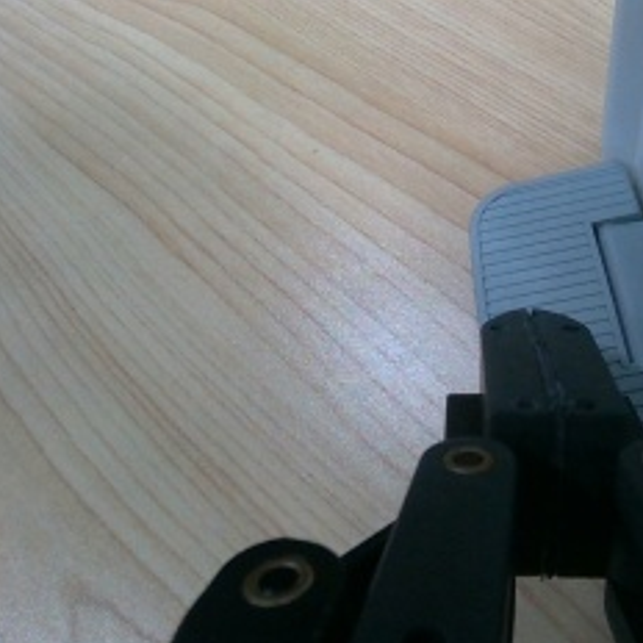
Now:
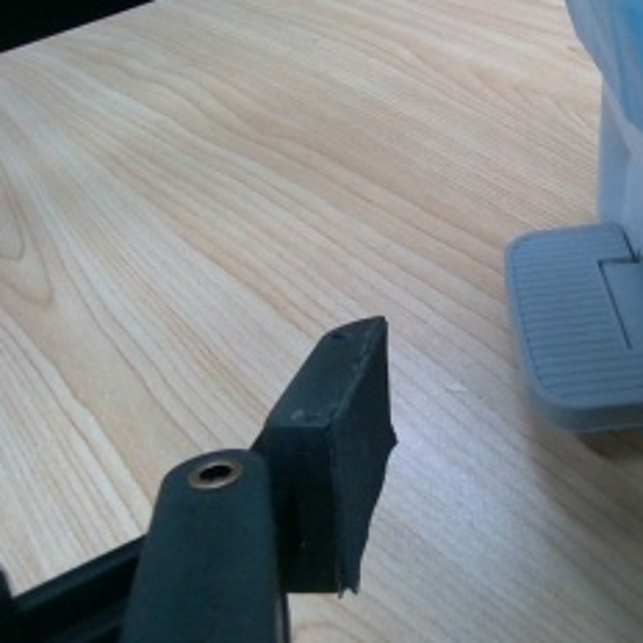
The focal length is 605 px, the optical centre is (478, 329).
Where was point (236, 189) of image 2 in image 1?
[121, 72]
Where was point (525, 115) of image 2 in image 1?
out of view
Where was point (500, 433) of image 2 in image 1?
hidden
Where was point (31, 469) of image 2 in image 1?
out of view
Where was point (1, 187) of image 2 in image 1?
out of view
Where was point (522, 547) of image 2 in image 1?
hidden
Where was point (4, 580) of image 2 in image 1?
on the gripper
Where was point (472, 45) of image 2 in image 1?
out of view
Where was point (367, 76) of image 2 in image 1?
out of view
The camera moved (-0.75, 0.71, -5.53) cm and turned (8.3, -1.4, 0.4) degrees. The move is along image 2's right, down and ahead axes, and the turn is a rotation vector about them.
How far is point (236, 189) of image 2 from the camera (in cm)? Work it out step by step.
In image 1: (121, 72)
Lens distortion: small
Without the rotation = (121, 72) rotated by (-8.3, 1.4, -0.4) degrees = (156, 175)
Parallax in x = 156 − 236 = -80 px
Pixels from centre = 156 − 478 = -322 px
Depth = (focal length × move right − pixels from centre × move ahead) / parallax = (605 × (-0.75) − (-322) × (-5.53)) / (-80) = (-453.75 − 1780.66) / (-80) = -2234.41 / (-80) = 27.9 cm
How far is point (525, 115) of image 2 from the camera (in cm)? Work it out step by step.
In image 1: out of view, so can't triangulate
Depth ≈ 29.7 cm
